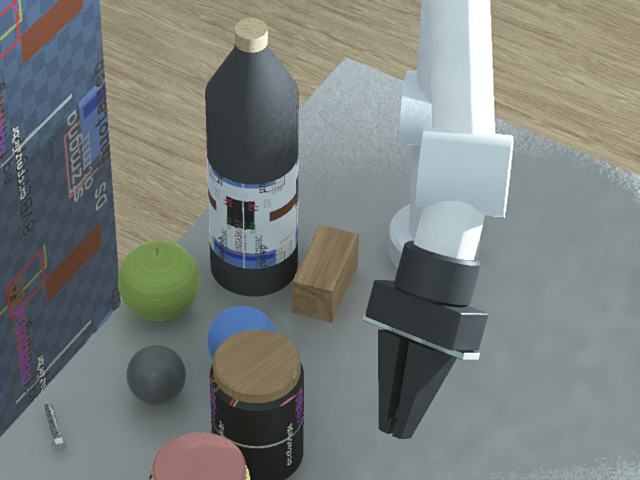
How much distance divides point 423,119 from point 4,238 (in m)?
0.756

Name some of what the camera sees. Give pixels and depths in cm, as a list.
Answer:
- ball (156, 375): 225.0 cm
- bolt (55, 430): 225.3 cm

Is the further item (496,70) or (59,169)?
(496,70)

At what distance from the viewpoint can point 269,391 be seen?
2.128m

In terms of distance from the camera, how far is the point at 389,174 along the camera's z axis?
8.251 feet

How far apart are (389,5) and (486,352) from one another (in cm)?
170.5

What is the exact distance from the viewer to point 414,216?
2377 mm

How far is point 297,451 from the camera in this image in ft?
7.253

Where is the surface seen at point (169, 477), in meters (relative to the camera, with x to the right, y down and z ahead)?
(-0.130, 0.206, 2.082)

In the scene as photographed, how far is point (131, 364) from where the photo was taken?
2.264m

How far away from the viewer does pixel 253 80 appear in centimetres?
221.2

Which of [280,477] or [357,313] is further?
[357,313]

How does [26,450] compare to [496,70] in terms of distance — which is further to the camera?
[496,70]

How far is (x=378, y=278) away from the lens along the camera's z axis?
2409 millimetres

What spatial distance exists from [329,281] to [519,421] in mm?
231

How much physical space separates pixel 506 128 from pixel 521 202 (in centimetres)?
11.3

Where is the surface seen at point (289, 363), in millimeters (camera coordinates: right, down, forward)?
(-27, 110, 2150)

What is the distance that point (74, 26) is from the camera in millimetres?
2799
